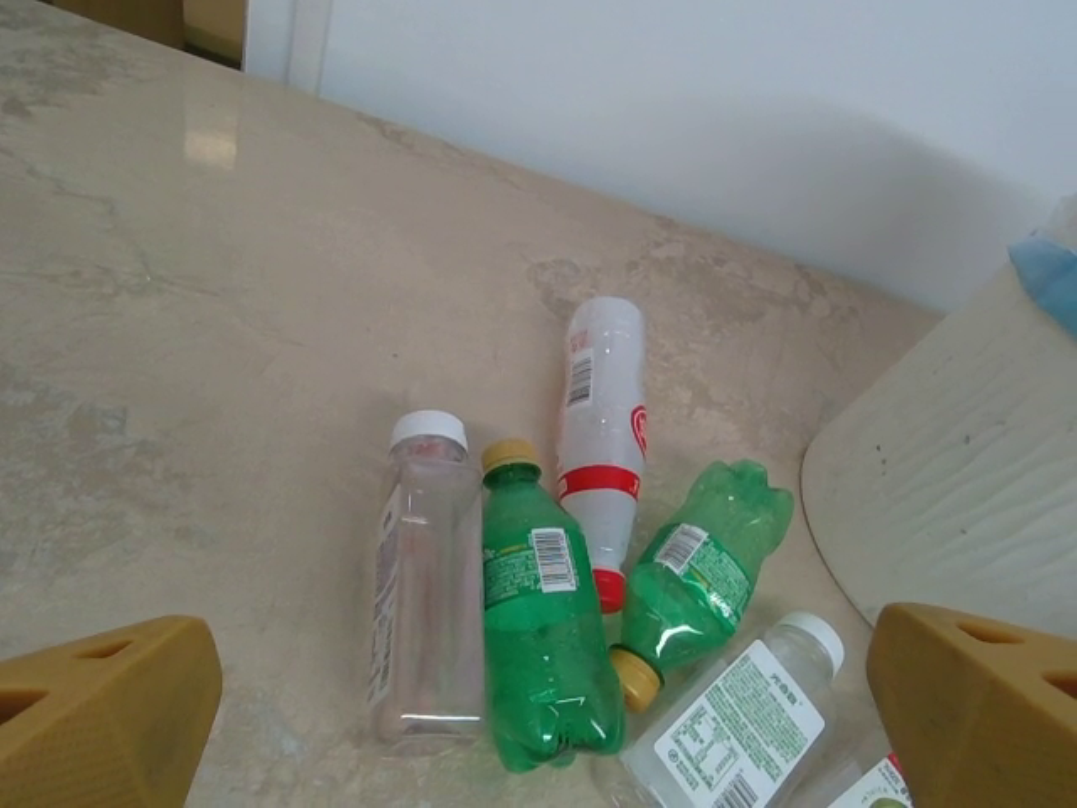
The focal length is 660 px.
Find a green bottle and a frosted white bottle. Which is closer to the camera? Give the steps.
Green bottle: pixel (694, 576), depth ≈ 34.3 cm
Frosted white bottle: pixel (603, 413), depth ≈ 39.4 cm
Comparison: 34.3 < 39.4
Answer: green bottle
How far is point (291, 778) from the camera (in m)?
0.27
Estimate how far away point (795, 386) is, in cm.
57.3
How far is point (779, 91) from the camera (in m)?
0.58
